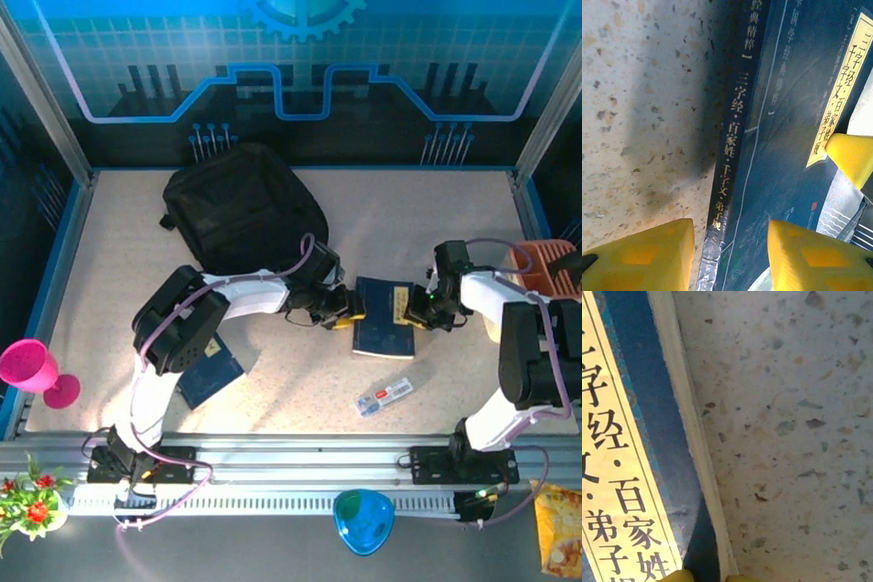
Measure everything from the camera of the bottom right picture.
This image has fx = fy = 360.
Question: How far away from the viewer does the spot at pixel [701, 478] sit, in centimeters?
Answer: 8.0cm.

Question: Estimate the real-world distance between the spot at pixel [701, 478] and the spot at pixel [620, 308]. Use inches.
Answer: 1.5in.

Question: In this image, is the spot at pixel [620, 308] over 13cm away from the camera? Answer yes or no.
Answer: No.

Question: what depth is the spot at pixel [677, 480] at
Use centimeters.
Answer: 8.0cm.

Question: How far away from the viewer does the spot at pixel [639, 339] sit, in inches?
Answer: 2.9in.

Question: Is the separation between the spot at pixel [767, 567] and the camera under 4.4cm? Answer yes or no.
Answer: No.

